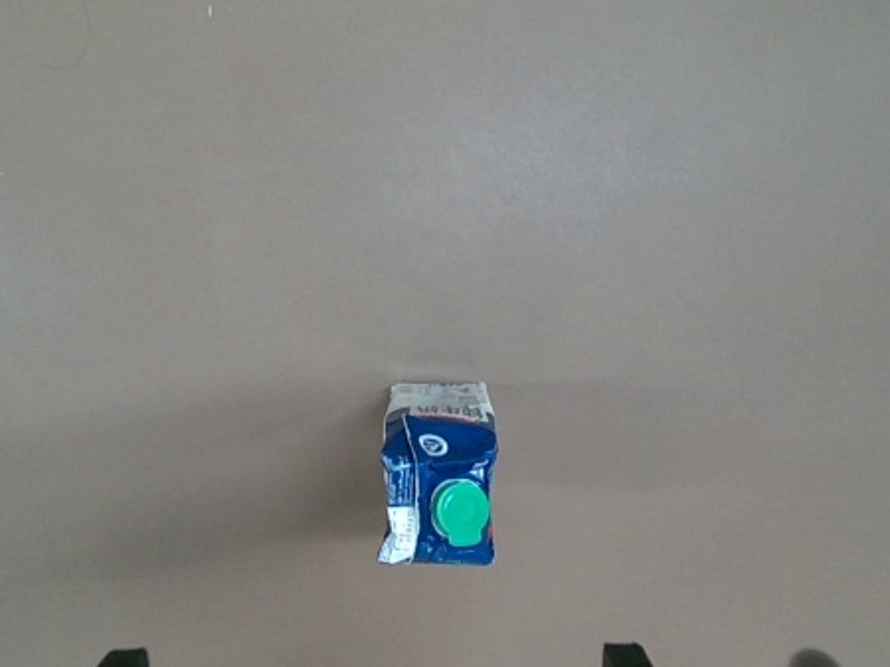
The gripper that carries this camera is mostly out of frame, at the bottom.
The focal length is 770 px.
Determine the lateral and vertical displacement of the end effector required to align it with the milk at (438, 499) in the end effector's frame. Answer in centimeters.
Right by 1.9cm, then down by 3.6cm.
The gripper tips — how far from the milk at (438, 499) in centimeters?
25.7cm.
